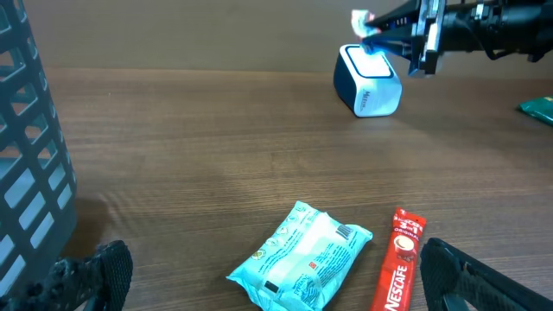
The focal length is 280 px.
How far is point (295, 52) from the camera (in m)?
0.593
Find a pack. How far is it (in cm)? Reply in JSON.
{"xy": [362, 20], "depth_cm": 42.2}
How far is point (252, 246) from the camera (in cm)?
27.0
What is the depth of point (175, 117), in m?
0.434
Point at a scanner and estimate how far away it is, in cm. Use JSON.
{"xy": [371, 82], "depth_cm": 46.1}
